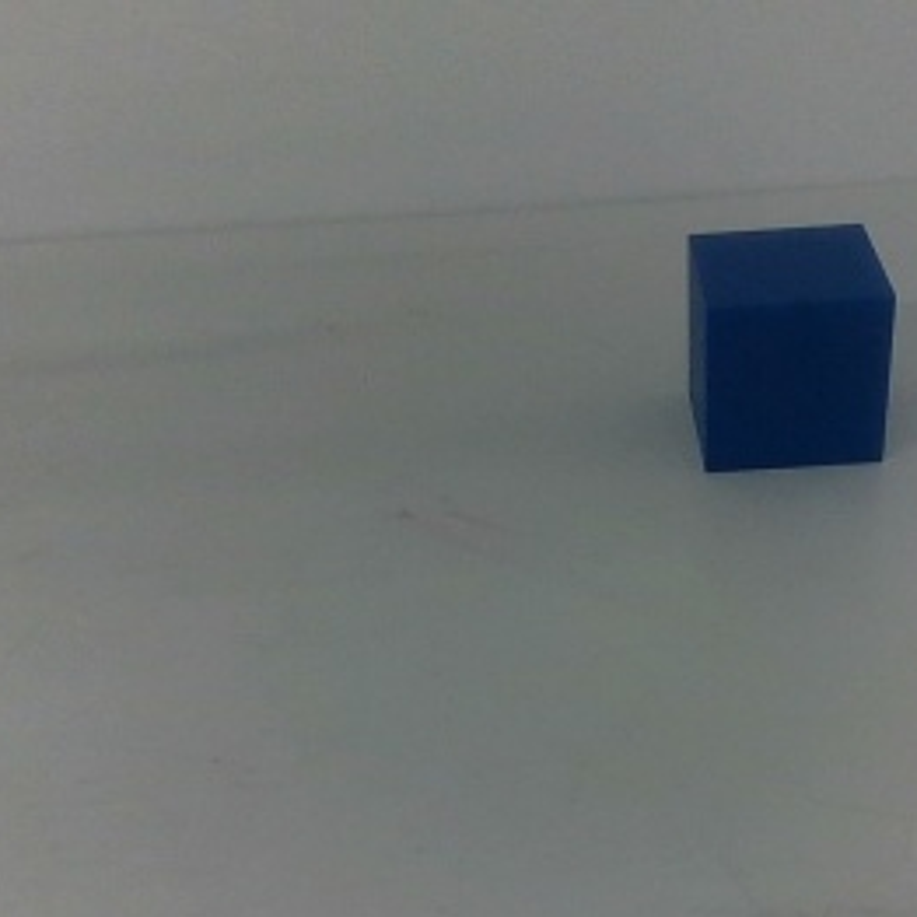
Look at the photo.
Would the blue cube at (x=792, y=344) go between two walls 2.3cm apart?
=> no
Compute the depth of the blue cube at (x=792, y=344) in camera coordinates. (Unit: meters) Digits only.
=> 0.426
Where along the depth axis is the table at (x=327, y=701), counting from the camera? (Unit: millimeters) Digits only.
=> 374
